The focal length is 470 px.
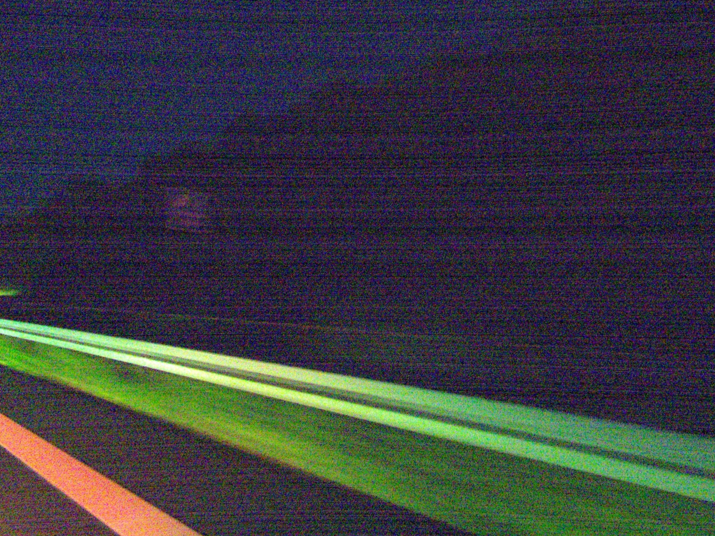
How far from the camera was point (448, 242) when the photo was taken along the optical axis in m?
29.1

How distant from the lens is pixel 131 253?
178 ft

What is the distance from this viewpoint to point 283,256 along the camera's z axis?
39.5 metres

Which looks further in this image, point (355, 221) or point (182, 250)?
point (182, 250)

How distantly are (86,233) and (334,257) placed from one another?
43185 millimetres

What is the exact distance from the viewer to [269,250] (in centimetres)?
3979

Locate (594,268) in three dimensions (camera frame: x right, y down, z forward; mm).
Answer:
(11758, 3, 24201)

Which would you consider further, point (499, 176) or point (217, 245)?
point (217, 245)

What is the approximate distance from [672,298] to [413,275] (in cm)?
1386

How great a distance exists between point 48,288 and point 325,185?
55.4m

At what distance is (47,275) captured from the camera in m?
68.0

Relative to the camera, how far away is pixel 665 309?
2204cm

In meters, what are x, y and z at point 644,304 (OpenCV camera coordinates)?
(13.33, 1.66, 22.74)

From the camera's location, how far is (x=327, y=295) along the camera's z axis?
1358 inches

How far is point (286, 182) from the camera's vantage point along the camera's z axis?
1577 inches

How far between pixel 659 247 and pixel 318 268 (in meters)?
21.7

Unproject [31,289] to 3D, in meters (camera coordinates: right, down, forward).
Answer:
(-52.23, 3.39, 73.00)

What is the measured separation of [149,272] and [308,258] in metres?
25.1

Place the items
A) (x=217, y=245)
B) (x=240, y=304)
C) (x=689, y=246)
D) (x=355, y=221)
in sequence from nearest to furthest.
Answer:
(x=689, y=246), (x=355, y=221), (x=240, y=304), (x=217, y=245)

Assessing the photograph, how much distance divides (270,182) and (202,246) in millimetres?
9477

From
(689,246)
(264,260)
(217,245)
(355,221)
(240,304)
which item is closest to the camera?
(689,246)

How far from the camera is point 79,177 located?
65.4 meters

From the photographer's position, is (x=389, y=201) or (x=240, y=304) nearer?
(x=389, y=201)
